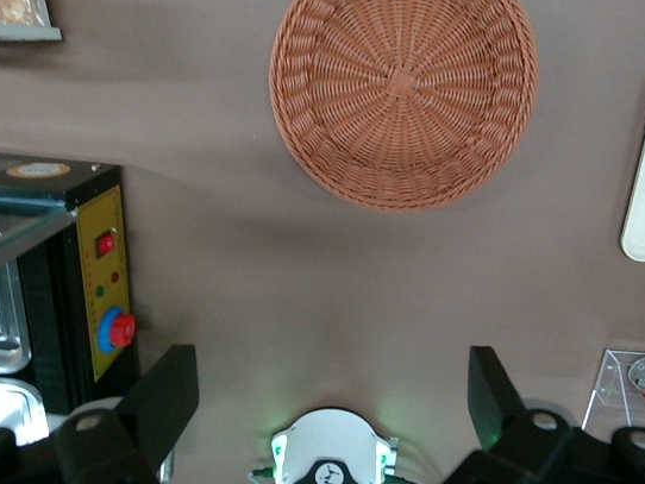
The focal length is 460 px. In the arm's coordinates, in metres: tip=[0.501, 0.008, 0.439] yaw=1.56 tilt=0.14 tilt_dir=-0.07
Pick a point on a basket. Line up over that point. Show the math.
Basket: pixel (405, 70)
Spot straight below the gripper: (361, 144)
Gap right in the picture ≈ 0.052 m
Gap up in the picture ≈ 0.088 m
Picture right, in the arm's axes = (cos(yaw), sin(yaw)) = (cos(1.56), sin(1.56)) = (0.011, 1.000)
Picture up, in the arm's axes = (-sin(yaw), cos(yaw)) = (-1.000, 0.011)
Move = gap right × picture right + gap up × picture up = 0.052 × (0.011, 1.000) + 0.088 × (-1.000, 0.011) = (-0.087, 0.053) m
New position = tip + move = (0.501, 0.008) + (-0.087, 0.053) = (0.414, 0.061) m
Distance to move = √((-0.087)² + 0.053²) = 0.102 m
Lined up already (within 0.02 m)? 0.102 ≥ 0.02, so no
